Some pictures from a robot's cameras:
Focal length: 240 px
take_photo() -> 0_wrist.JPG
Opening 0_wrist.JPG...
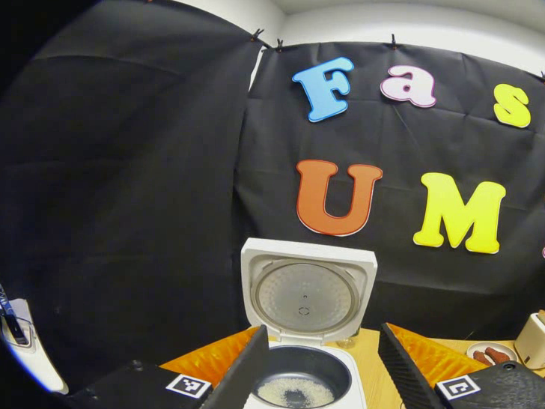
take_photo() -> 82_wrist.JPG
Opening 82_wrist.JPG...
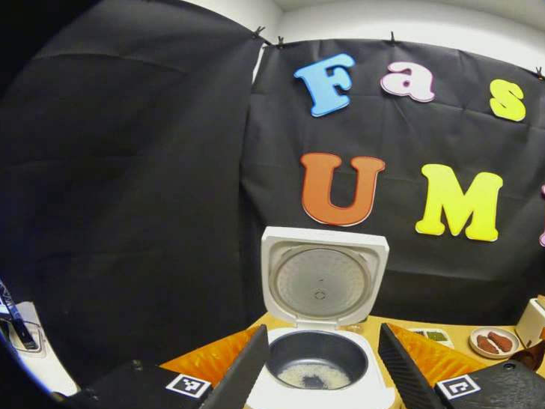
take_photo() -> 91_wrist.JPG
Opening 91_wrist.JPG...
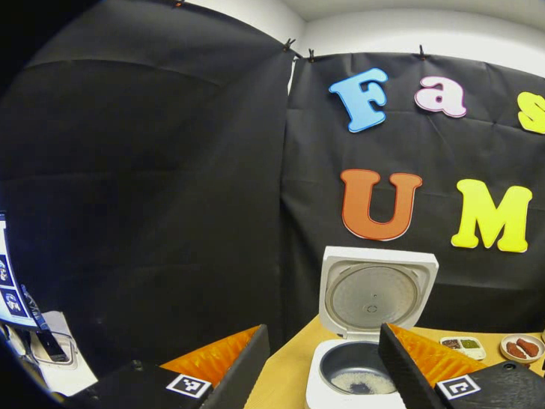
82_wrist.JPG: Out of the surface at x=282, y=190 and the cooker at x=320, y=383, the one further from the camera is the surface at x=282, y=190.
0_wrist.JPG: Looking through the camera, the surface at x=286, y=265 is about 37.1 cm away.
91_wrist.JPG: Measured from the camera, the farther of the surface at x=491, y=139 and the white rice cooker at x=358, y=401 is the surface at x=491, y=139.
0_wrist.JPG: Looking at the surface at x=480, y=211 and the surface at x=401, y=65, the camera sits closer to the surface at x=480, y=211.
